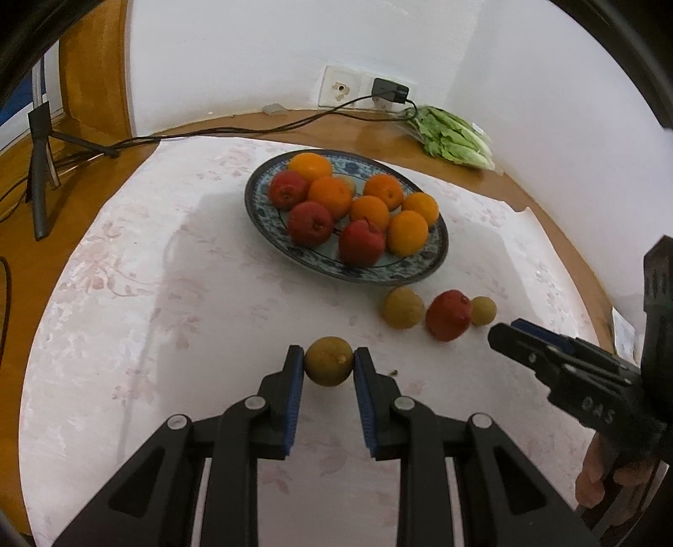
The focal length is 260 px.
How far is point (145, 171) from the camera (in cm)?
20.7
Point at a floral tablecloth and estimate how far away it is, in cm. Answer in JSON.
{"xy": [147, 294], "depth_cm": 13.7}
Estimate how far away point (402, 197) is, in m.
0.21
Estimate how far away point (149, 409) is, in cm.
10.1
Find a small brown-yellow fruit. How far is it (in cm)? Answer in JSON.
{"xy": [329, 361], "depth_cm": 11.1}
